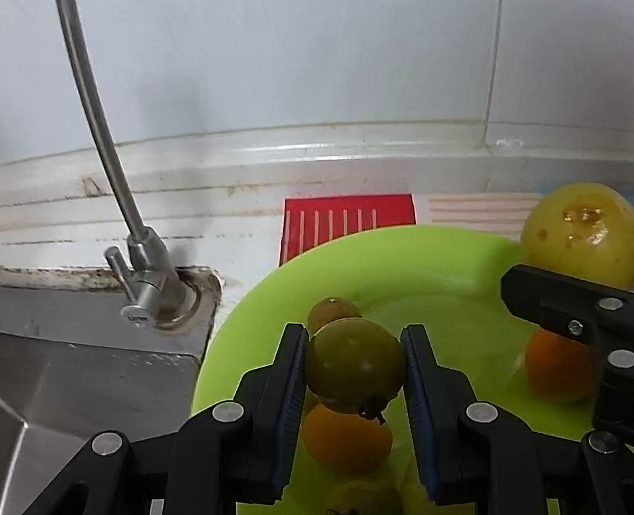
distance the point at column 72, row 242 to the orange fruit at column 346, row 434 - 28.1 centimetres.
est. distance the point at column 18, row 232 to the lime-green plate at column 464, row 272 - 38.7 centimetres.
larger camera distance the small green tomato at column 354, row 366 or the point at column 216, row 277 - The point at column 216, row 277.
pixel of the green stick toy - No green stick toy visible.
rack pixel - Not visible.
